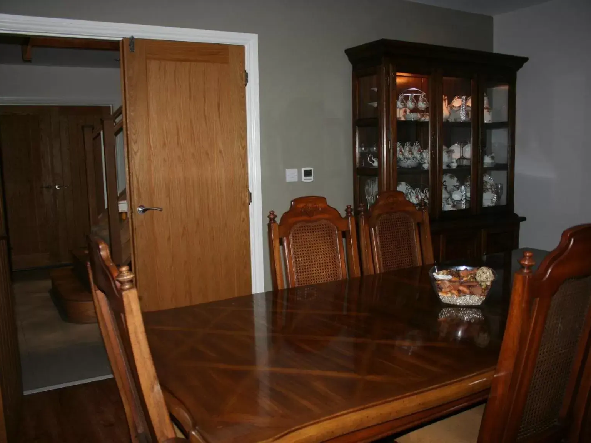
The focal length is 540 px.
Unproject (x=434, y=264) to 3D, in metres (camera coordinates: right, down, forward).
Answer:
(0.66, 0.21, 2.61)

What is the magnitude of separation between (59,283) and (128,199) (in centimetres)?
237

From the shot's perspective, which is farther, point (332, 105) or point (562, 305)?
point (332, 105)

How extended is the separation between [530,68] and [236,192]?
8.72 ft

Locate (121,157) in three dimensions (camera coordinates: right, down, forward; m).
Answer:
(-2.21, -0.81, 6.84)

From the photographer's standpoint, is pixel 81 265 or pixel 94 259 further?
pixel 81 265

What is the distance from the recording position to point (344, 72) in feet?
12.7

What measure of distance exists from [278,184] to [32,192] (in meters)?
4.25

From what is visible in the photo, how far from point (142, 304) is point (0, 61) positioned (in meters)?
3.90

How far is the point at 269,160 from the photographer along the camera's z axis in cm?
363

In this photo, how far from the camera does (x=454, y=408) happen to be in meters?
1.38

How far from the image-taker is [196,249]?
11.3 ft

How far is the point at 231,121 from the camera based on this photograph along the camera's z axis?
3.49m

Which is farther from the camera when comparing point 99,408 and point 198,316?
point 99,408

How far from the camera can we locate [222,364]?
4.73 feet

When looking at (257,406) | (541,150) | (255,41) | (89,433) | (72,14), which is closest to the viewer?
(257,406)

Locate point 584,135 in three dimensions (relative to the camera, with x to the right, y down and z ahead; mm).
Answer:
(2145, -642, 4065)

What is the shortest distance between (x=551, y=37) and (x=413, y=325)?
3.45 metres

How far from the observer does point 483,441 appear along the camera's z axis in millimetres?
1204

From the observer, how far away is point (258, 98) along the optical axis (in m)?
3.54

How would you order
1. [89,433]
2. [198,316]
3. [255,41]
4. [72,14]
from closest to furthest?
[198,316], [89,433], [72,14], [255,41]

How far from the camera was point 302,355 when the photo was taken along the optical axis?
58.9 inches

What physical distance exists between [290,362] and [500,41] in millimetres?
4107
